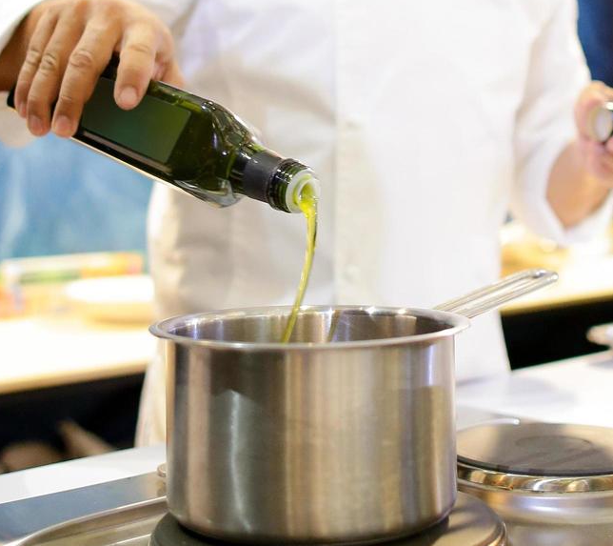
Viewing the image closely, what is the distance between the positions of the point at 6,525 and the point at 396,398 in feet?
0.96

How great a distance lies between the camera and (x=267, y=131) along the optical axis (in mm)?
1532

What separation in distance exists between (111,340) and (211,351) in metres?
1.64

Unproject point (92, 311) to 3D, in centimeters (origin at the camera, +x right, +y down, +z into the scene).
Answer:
(-45, 8, 237)

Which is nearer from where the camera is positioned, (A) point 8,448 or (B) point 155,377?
(B) point 155,377

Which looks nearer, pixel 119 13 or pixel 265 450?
pixel 265 450

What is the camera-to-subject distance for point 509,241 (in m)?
3.10

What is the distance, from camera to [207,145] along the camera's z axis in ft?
3.04

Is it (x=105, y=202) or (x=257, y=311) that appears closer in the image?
(x=257, y=311)

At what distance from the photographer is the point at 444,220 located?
5.25ft

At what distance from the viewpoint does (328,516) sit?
23.3 inches

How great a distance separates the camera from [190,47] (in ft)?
5.13

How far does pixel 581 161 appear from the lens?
1.62 m

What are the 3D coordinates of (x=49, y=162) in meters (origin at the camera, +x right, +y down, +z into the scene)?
(-0.61, -0.26, 2.70)

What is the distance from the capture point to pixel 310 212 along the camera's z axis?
0.85 m

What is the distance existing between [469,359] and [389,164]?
0.30 metres

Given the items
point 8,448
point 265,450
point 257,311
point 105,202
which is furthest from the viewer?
point 105,202

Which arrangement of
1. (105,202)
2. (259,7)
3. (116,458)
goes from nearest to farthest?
(116,458) < (259,7) < (105,202)

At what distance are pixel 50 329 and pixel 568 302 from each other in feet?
4.06

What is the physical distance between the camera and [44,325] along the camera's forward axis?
8.04ft

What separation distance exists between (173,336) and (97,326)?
1806 millimetres

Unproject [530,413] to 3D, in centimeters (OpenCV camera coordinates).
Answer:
(23, 14, 113)

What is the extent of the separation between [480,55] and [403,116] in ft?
0.53
